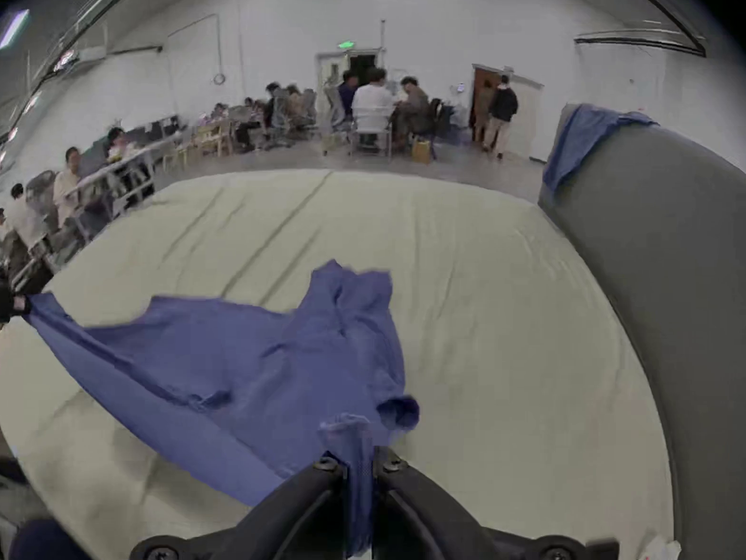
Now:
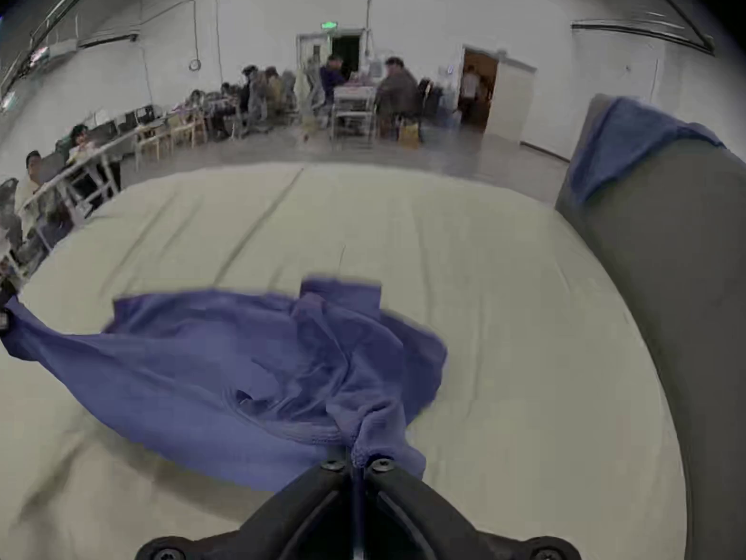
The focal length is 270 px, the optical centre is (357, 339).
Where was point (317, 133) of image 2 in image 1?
[336, 149]
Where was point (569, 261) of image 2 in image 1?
[537, 237]
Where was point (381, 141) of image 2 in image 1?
[396, 156]
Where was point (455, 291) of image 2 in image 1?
[438, 246]
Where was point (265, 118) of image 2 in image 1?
[287, 133]
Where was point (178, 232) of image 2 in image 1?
[237, 211]
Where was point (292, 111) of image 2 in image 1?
[312, 126]
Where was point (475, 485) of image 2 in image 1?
[447, 339]
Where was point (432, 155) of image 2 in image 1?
[443, 169]
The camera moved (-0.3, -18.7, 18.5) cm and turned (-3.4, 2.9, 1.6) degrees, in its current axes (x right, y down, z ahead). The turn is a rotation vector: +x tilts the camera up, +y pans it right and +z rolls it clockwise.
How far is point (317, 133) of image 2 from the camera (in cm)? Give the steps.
Match in image 1: (336, 149)
Lens distortion: too large to triangulate
Depth ≈ 315.6 cm
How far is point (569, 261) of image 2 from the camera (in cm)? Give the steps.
Match in image 1: (537, 237)
Lens distortion: too large to triangulate
Depth ≈ 52.5 cm
